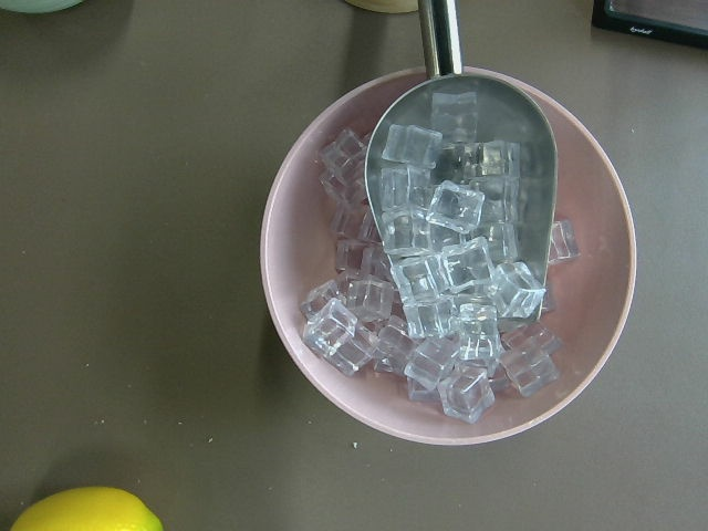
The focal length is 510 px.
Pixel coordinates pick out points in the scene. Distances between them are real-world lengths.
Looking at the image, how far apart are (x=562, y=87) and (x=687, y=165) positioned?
0.365 ft

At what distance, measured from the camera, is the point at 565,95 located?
15.07 inches

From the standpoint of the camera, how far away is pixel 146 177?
360 millimetres

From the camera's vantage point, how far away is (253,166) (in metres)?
0.365

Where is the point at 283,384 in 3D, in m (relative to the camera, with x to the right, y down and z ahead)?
(-0.050, 0.084, 0.357)

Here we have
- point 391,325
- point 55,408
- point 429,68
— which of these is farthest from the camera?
point 55,408

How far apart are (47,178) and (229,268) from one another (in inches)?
5.56

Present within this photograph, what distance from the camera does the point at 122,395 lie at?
35.0 cm

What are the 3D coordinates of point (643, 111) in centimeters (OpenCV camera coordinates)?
(21.7, -11.5, 38.5)

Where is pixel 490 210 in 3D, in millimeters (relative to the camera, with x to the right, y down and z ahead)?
(74, -29, 281)

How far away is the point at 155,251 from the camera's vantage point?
357mm

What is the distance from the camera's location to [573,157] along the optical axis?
296 millimetres

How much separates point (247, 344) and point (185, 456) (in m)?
0.086

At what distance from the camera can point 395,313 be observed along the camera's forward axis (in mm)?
308

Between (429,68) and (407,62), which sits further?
(407,62)

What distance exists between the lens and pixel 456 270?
27.7 centimetres

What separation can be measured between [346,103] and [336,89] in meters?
0.109

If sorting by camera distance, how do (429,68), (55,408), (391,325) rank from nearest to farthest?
(429,68), (391,325), (55,408)

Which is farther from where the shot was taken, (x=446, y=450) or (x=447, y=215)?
(x=446, y=450)

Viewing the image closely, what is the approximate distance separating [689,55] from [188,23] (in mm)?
378

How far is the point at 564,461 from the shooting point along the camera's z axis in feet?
1.199

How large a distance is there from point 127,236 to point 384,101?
20.2 cm

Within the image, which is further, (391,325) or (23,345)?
(23,345)
